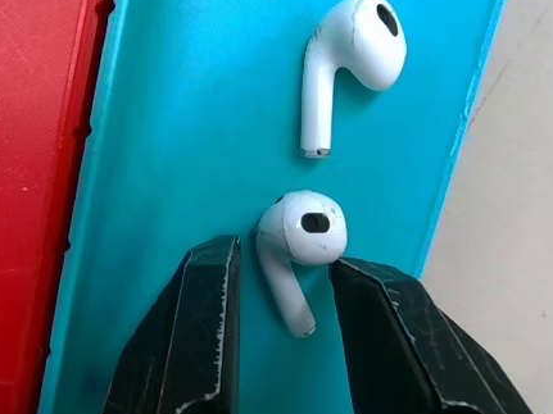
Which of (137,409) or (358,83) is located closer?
(137,409)

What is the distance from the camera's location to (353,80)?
10.5 centimetres

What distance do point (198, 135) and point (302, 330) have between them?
0.142 feet

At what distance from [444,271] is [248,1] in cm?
7.2

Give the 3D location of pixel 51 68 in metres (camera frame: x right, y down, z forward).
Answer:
(-0.039, -0.024, 0.089)

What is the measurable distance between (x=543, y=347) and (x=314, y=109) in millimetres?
84

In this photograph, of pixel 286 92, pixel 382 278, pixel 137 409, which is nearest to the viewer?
pixel 137 409

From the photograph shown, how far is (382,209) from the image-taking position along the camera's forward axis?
0.109 metres

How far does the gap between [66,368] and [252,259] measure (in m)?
0.039

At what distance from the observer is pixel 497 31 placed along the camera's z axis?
0.115m

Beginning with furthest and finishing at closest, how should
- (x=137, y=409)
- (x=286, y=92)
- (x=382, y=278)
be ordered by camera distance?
(x=286, y=92)
(x=382, y=278)
(x=137, y=409)

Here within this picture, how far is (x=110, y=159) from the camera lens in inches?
3.41

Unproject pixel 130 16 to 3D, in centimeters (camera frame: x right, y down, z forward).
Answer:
(-2.3, -3.0, 8.0)

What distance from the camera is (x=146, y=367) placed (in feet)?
0.203

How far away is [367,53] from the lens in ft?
0.308

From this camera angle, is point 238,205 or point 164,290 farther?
point 238,205

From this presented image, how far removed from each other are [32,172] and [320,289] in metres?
0.058

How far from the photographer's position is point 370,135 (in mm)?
106

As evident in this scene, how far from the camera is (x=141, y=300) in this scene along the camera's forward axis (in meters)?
0.095

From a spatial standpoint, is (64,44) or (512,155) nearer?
(64,44)

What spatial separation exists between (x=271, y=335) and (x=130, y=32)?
0.063m

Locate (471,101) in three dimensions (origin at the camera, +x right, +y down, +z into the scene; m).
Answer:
(0.041, -0.022, 0.110)

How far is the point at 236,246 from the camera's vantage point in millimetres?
90
